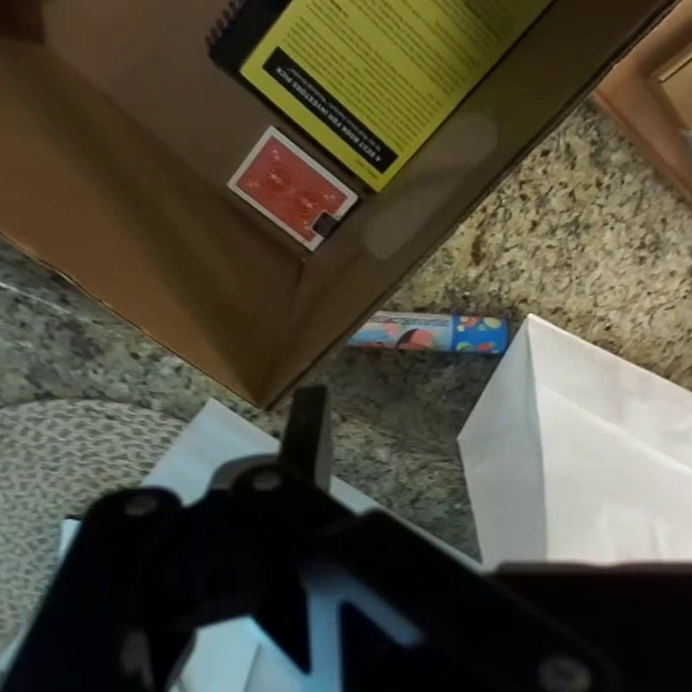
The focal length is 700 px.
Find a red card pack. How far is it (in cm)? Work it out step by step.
Position in the image: (293, 187)
Endpoints: (269, 220), (314, 162)
Size in the image = √((314 − 269)² + (220 − 162)²) = 73 px
Real size ≈ 6.5 cm
Depth = focal length × real size / size in the image = 700 × 6.5 / 73 = 62.3 cm
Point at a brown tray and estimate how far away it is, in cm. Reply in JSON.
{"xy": [659, 120], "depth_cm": 58.1}
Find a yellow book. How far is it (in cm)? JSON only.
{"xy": [390, 73], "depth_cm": 52.8}
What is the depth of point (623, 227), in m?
0.633
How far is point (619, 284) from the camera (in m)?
0.661
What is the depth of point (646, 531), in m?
0.407
